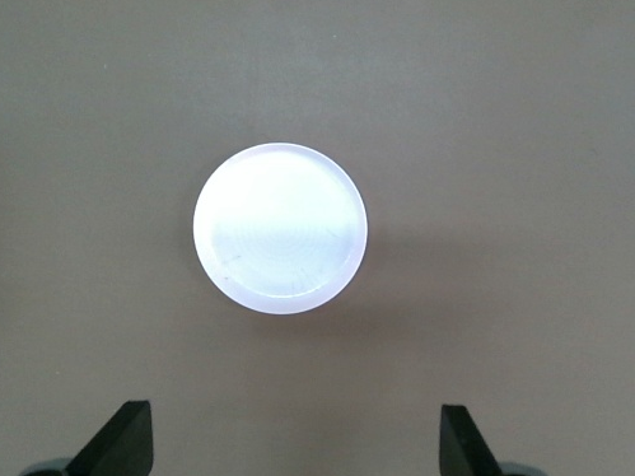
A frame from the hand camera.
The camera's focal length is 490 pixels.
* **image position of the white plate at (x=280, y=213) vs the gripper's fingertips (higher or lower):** higher
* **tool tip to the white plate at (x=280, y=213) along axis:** 373 mm
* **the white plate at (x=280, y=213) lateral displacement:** 42 mm to the left
